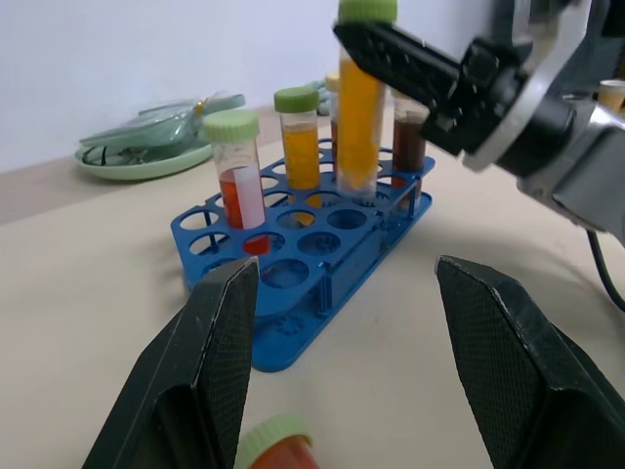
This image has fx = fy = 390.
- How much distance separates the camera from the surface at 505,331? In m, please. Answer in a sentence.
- From the viewpoint of this photo, the surface at 505,331 is 0.068 m away.
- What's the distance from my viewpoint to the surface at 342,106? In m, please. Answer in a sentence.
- The range from the camera to the surface at 342,106 is 0.246 m.
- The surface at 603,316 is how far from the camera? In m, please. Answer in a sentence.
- The surface at 603,316 appears at a camera distance of 0.229 m.
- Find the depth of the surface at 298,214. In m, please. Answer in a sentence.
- Looking through the camera, the surface at 298,214 is about 0.287 m away.
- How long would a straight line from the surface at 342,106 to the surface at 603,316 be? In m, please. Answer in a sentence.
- The straight-line distance between the surface at 342,106 and the surface at 603,316 is 0.207 m.
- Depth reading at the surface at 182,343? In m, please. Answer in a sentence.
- The range from the camera to the surface at 182,343 is 0.065 m.
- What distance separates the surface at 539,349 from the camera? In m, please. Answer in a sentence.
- From the viewpoint of this photo, the surface at 539,349 is 0.063 m away.
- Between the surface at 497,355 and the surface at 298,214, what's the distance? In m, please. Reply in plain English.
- Straight-line distance, the surface at 497,355 to the surface at 298,214: 0.223 m.
